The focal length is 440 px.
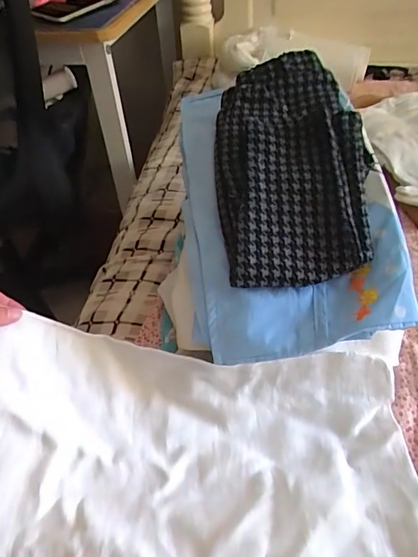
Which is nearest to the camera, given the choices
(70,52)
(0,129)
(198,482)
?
(198,482)

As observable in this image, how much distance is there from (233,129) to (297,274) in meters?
0.17

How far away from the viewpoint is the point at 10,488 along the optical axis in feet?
1.20

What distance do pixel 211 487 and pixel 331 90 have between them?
407 millimetres

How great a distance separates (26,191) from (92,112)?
181mm

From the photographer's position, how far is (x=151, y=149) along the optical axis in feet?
2.80

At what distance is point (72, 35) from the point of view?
67.1cm

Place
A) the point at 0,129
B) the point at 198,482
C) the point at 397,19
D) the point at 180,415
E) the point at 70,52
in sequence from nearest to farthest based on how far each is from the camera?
the point at 198,482 → the point at 180,415 → the point at 70,52 → the point at 0,129 → the point at 397,19

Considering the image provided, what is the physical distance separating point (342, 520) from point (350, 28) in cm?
103.4

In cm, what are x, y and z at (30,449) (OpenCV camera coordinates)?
(-15.4, 14.8, 38.2)

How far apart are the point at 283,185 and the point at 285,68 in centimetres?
15.2

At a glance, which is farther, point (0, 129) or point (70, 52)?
point (0, 129)

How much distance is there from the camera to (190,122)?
0.52 meters

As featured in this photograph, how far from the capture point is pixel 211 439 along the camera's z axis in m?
0.41

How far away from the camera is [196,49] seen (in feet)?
3.30

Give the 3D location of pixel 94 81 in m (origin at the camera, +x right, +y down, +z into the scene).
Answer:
(-0.191, -0.328, 0.735)

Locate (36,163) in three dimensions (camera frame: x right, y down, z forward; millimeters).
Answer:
(-331, -222, 851)

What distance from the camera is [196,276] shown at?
16.93 inches

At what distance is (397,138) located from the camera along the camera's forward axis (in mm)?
705

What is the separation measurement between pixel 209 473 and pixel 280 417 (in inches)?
3.29

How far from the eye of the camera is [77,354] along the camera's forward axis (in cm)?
43.7

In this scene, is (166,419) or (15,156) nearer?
(166,419)
